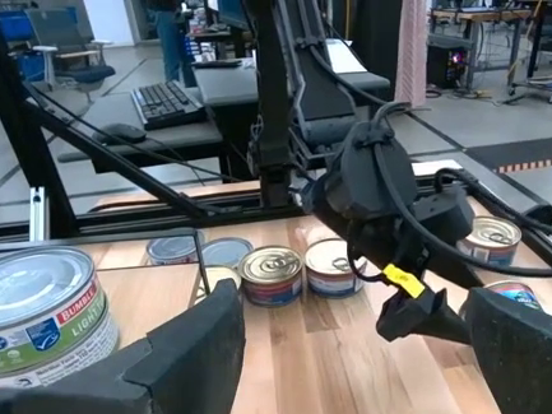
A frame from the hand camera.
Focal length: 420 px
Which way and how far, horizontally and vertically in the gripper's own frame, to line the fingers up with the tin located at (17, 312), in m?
left: 0.182 metres / down: 0.068 metres

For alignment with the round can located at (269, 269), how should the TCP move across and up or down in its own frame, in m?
left: 0.080 metres / down: 0.181 metres

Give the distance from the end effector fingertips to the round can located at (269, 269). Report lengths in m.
0.439 metres

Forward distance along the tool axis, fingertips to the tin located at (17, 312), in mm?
102 millimetres

